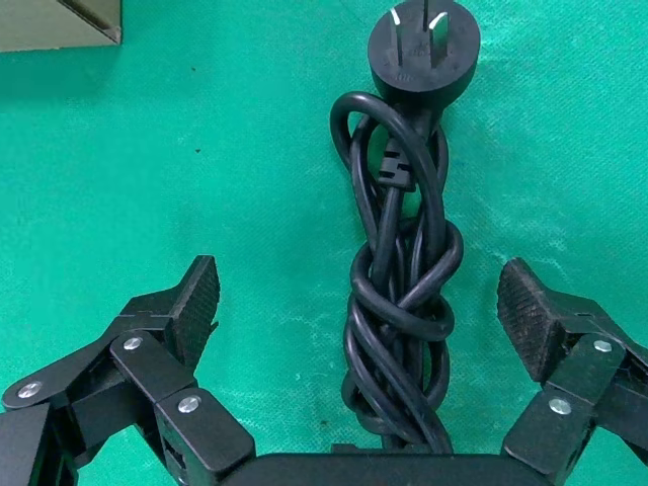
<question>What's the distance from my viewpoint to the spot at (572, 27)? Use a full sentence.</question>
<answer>The spot at (572, 27) sits 16.0 cm from the camera.</answer>
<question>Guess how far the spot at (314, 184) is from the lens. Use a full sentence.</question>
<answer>The spot at (314, 184) appears at a camera distance of 17.8 cm.</answer>
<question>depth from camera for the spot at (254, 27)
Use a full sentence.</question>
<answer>From the viewpoint of this photo, the spot at (254, 27) is 18.3 cm away.</answer>
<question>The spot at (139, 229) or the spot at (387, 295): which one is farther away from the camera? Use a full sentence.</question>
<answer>From the camera's viewpoint, the farther of the spot at (139, 229) and the spot at (387, 295) is the spot at (139, 229).</answer>
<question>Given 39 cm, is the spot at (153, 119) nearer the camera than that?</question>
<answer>Yes.</answer>
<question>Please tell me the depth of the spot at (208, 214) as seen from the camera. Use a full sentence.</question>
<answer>The camera sees the spot at (208, 214) at a depth of 18.8 cm.</answer>
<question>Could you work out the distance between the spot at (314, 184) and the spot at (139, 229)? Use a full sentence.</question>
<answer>The distance from the spot at (314, 184) to the spot at (139, 229) is 8.1 cm.</answer>
